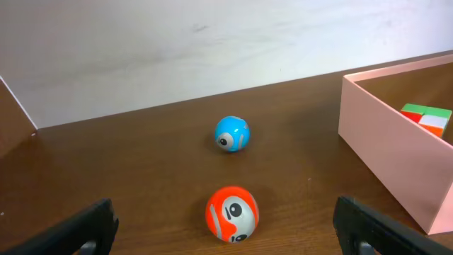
I'd like to know the width of the blue ball located at (231,130). Reply in plain English.
From the image, the width of the blue ball located at (231,130) is estimated at 5.6 cm.
open gripper how much for the orange ball located at (231,215)? Reply in plain English.
Side to side, the width of the orange ball located at (231,215) is about 5.4 cm.
closest to cam between the blue ball located at (231,130) and the orange ball located at (231,215)? Reply in plain English.
Out of the blue ball located at (231,130) and the orange ball located at (231,215), closest to the camera is the orange ball.
